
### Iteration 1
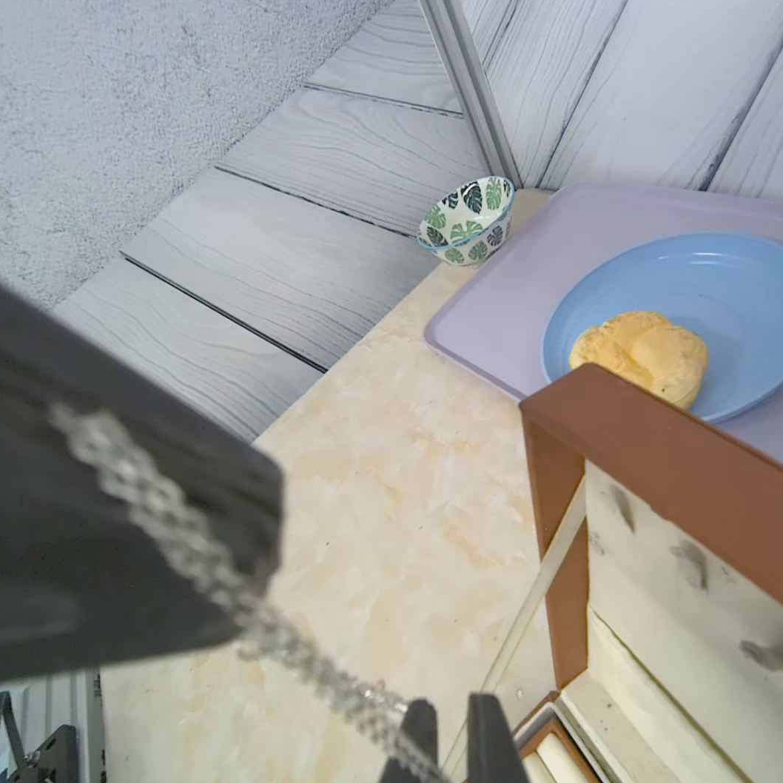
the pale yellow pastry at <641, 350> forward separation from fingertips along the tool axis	28.0cm
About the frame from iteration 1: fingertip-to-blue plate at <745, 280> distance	40.3cm

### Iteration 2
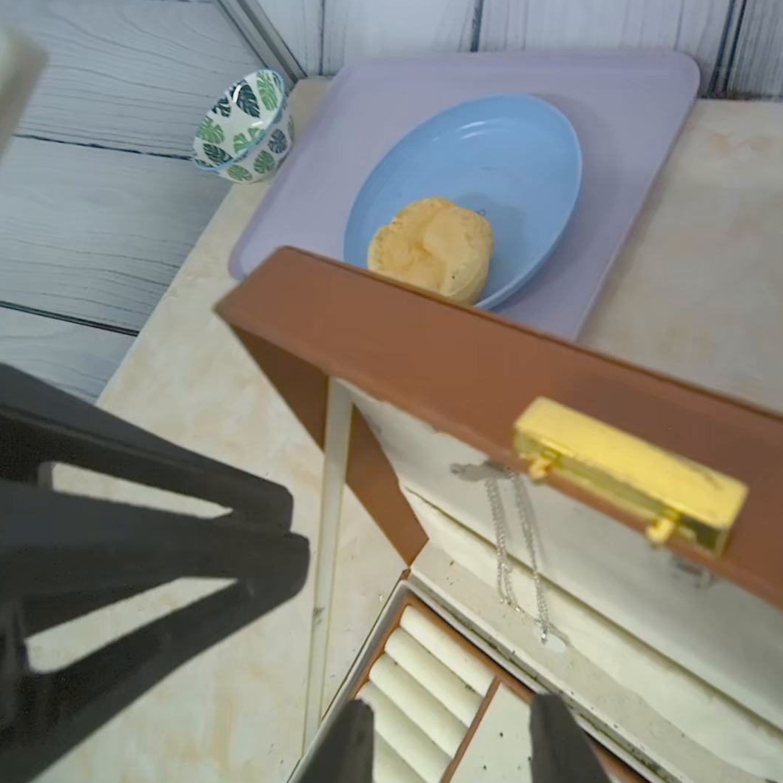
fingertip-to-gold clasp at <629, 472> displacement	right 2.5cm, then up 5.1cm, then back 0.2cm
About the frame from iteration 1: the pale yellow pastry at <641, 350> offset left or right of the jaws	right 13.7cm
